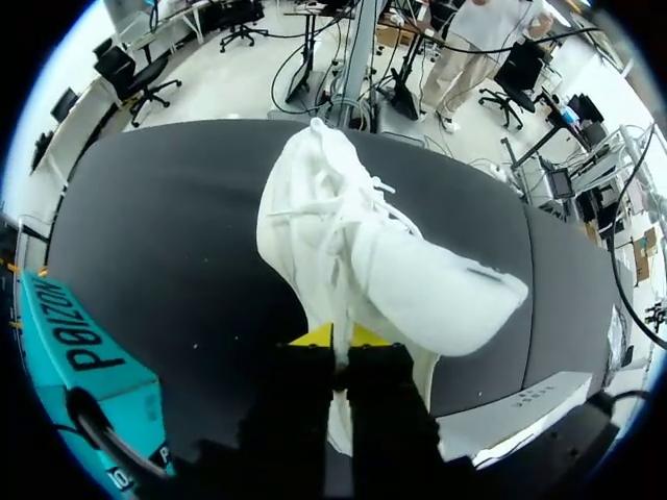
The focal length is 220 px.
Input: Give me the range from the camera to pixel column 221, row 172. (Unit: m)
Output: 0.27
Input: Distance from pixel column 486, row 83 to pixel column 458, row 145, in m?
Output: 1.76
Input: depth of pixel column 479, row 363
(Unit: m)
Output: 0.23
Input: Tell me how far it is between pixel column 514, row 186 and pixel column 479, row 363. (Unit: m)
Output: 1.81
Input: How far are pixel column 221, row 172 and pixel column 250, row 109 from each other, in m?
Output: 1.42
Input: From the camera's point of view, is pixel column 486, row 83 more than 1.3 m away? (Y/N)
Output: Y
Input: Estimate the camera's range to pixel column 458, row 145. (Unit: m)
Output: 1.40
